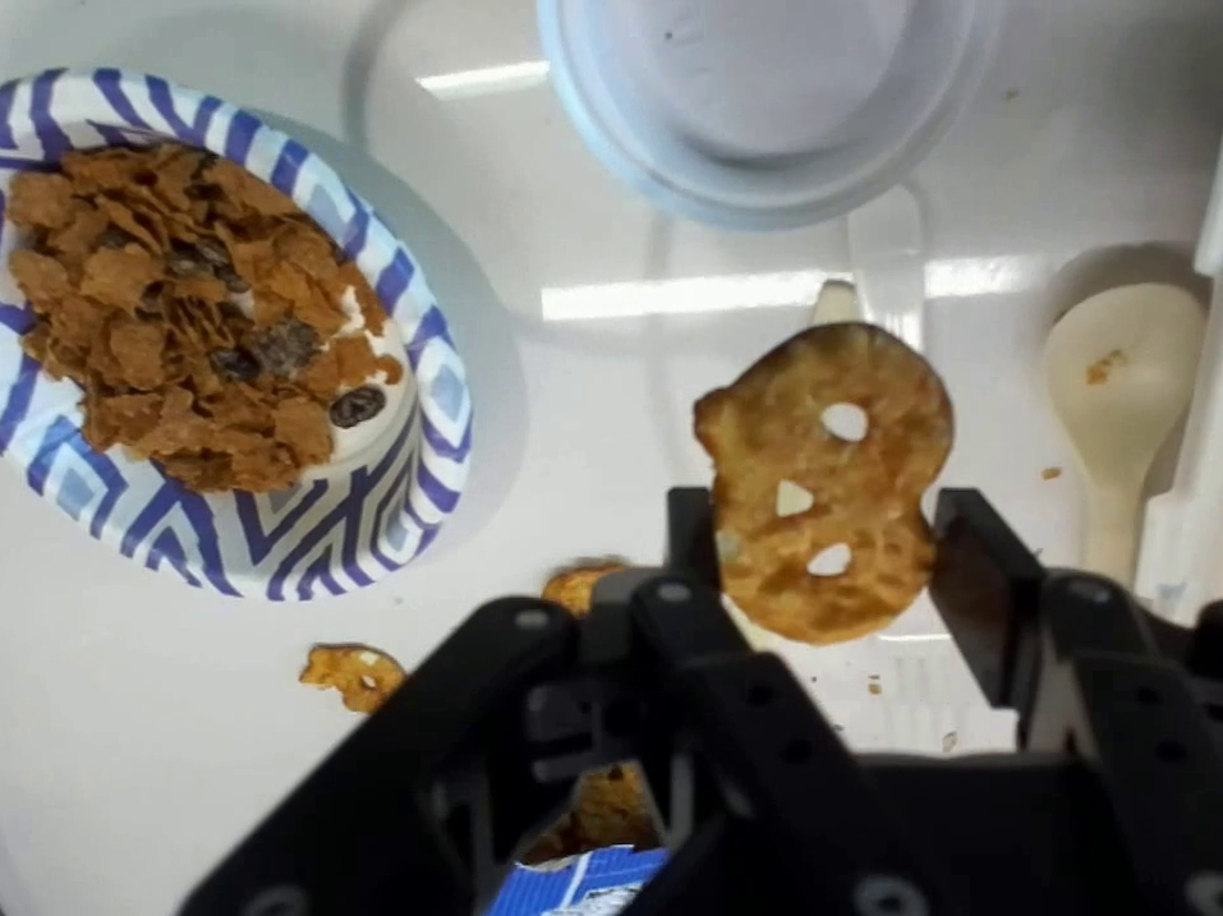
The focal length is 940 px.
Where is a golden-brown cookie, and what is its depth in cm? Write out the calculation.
Position in the image: (827, 436)
Endpoints: (713, 504), (945, 463)
Apparent size = √((945 - 713)² + (504 - 463)²) = 236 px
Real size ≈ 4.0 cm
Distance = focal length · real size / apparent size = 940 · 4.0 / 236 = 15.9 cm
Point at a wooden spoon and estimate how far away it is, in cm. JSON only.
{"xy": [1122, 378], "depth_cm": 23.1}
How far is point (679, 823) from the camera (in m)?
0.107
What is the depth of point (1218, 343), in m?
0.197
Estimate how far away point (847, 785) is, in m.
0.084
